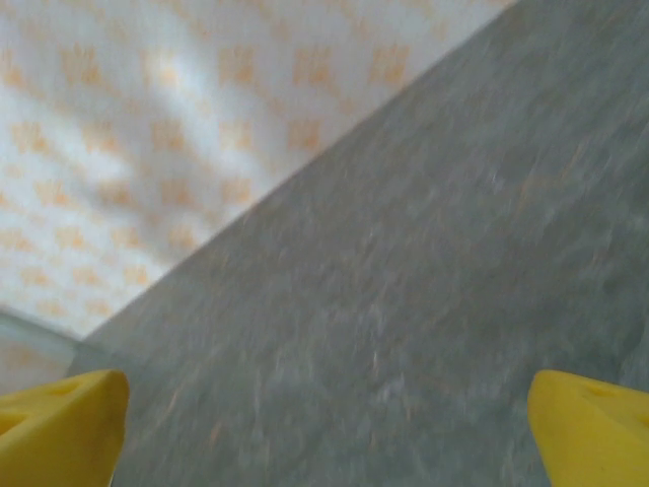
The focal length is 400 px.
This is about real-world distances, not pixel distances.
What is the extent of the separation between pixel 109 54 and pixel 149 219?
261 millimetres

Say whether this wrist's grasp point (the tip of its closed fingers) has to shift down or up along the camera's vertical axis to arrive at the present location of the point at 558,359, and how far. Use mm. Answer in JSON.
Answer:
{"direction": "down", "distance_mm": 33}

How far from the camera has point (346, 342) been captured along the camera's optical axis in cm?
33.9

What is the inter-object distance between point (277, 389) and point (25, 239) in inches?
22.78

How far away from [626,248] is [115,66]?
0.55 meters

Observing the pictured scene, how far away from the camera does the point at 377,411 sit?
282 mm

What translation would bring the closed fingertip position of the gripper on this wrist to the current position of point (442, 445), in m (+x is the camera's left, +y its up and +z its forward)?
(-0.069, -0.090, 0.146)

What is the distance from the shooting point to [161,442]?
44.4 centimetres

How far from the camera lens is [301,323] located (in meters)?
0.39

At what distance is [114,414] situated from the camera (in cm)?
8.9

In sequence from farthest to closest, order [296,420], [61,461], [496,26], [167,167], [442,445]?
[167,167] > [496,26] > [296,420] > [442,445] > [61,461]

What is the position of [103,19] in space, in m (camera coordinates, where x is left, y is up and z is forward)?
(0.259, 0.254, 0.452)

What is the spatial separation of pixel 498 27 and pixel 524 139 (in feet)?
0.65

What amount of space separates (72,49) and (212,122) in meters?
0.18

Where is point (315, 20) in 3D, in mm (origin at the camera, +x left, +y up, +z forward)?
(15, 257, 462)

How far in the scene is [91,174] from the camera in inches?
23.18

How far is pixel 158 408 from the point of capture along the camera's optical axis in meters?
0.49

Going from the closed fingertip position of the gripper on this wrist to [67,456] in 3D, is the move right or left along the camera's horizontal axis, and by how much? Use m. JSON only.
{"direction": "left", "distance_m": 0.049}

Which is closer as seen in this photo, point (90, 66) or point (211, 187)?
point (90, 66)

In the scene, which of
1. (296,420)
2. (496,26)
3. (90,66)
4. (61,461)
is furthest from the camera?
(90,66)

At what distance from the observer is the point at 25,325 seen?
813 millimetres

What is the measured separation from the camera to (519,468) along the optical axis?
0.21 metres

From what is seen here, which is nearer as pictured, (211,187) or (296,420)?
(296,420)

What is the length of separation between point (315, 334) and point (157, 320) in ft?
1.26

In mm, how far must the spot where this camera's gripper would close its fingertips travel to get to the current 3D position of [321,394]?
250

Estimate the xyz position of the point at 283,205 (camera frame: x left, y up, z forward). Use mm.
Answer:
(64, 49, 563)

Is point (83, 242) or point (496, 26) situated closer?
point (496, 26)
